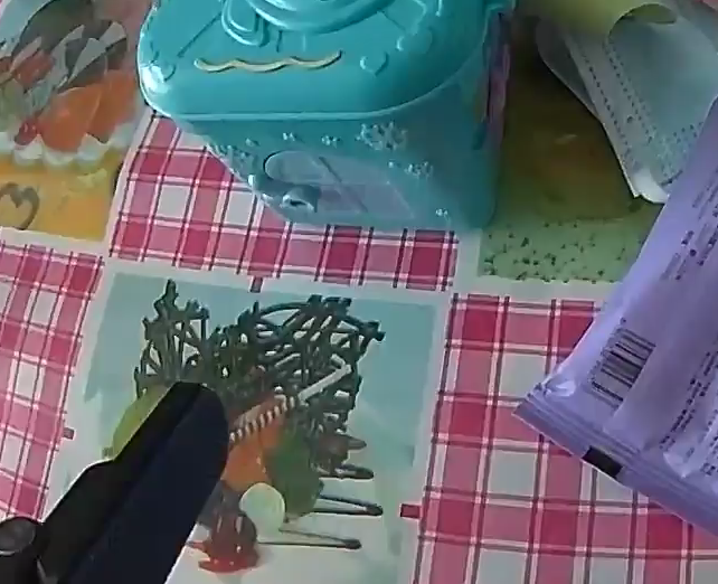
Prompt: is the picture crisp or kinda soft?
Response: kinda soft and grainy

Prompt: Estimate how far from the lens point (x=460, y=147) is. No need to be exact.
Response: 0.15 metres

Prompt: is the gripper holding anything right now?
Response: nothing that can be seen

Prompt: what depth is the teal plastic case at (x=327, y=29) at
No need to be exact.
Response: 0.13 metres

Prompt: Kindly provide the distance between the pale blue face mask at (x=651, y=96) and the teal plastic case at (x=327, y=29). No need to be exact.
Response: 0.10 metres

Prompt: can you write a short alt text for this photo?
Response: a dark gripper reaches over a pink checked, food-print tablecloth with a teal plastic box and a purple packet on it.

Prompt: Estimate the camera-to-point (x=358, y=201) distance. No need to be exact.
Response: 0.18 metres

